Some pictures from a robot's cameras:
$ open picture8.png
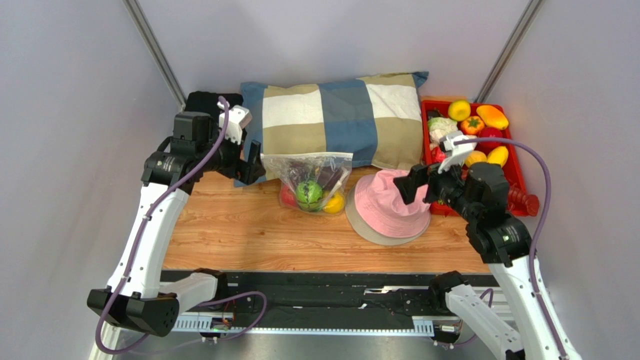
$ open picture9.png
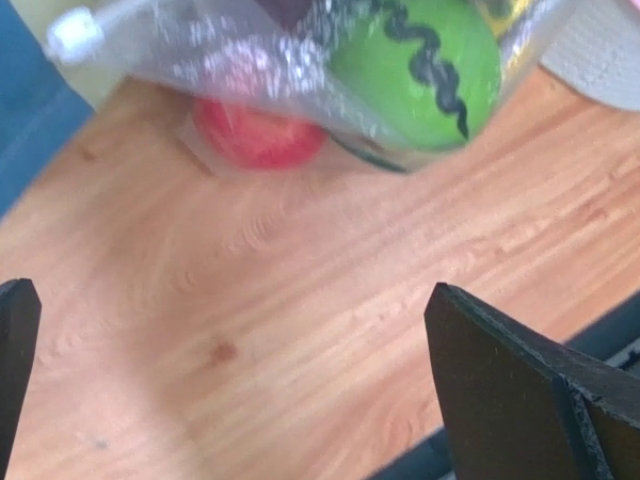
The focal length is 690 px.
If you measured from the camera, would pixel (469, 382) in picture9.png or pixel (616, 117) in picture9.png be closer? pixel (469, 382) in picture9.png
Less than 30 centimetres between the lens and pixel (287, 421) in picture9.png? no
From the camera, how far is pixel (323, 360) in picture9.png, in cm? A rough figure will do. roughly 43 centimetres
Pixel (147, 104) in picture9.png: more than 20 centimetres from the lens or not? yes
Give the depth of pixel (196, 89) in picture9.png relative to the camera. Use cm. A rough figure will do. roughly 25 centimetres
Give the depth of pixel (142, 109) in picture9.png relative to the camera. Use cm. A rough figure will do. roughly 40 centimetres
